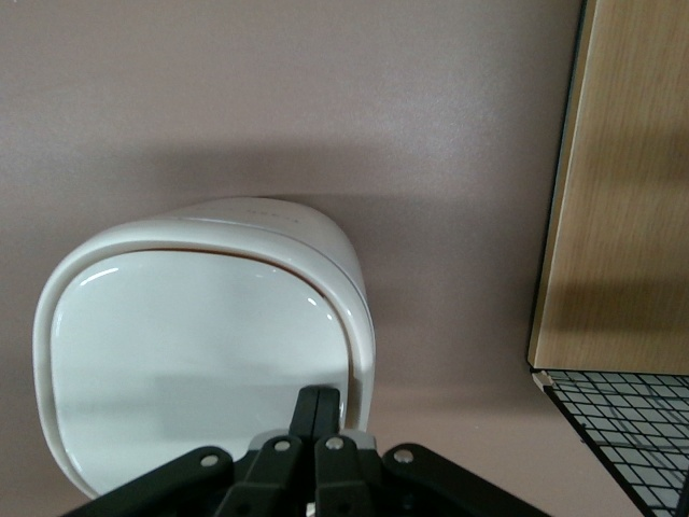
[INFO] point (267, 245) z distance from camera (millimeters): 147
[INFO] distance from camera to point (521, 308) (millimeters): 291
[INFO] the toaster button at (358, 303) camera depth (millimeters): not in the image
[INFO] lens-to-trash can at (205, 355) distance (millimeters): 151
